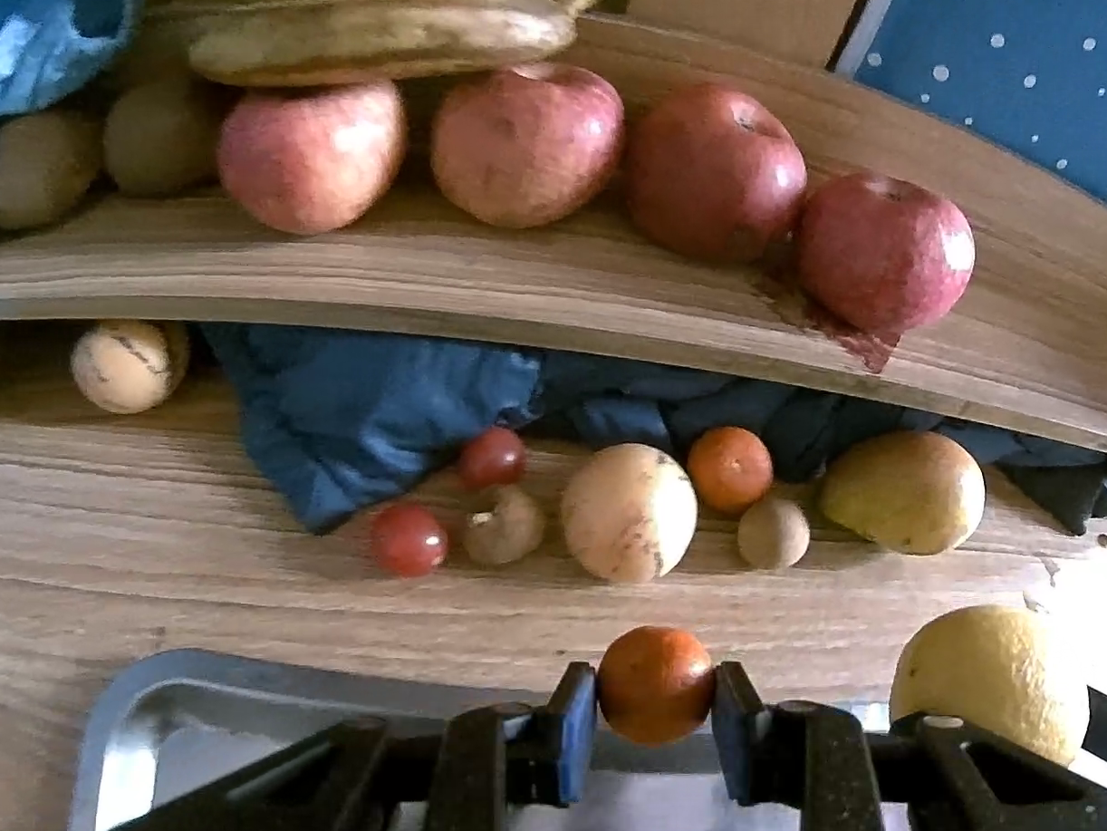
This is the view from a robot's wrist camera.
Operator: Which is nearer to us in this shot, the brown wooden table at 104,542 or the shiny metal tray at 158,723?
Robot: the shiny metal tray
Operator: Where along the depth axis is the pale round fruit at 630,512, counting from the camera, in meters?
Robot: about 0.215 m
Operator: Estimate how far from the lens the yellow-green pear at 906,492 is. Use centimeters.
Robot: about 24.9 cm
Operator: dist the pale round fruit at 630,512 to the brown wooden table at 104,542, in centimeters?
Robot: about 19.7 cm
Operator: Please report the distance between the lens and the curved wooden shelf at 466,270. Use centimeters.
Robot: about 20.9 cm
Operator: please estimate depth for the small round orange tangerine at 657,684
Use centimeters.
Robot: about 13.5 cm
